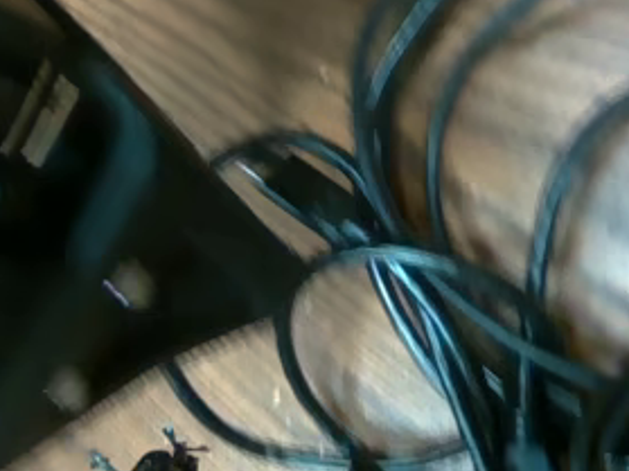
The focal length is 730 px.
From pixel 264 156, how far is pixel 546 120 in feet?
0.268

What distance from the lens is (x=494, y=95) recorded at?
17.9 centimetres

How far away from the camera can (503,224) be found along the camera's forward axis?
17.8cm

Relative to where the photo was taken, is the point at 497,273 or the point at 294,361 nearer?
the point at 497,273

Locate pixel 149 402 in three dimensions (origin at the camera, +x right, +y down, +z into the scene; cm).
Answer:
(-5.7, 5.7, 25.0)

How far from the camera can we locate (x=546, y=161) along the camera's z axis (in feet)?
0.566

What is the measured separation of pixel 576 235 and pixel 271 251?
73mm

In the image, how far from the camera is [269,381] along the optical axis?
221 millimetres

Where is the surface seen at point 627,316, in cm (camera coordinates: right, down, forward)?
(6.8, 1.8, 16.4)

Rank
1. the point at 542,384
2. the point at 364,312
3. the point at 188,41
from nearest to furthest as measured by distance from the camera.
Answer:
the point at 542,384 < the point at 364,312 < the point at 188,41

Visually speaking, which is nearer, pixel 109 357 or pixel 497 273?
pixel 109 357

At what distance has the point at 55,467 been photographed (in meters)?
0.282

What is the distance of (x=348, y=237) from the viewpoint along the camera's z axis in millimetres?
198

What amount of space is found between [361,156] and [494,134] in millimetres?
35

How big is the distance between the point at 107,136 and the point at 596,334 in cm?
12.3

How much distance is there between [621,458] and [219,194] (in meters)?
0.111

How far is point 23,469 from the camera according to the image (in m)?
0.294

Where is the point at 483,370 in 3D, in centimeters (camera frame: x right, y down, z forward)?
(4.1, 3.3, 18.2)

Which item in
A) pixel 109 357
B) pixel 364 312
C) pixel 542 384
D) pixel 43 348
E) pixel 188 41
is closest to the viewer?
pixel 43 348

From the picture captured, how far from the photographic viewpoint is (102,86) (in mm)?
94

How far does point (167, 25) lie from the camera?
239 mm

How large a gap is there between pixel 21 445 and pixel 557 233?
0.123m
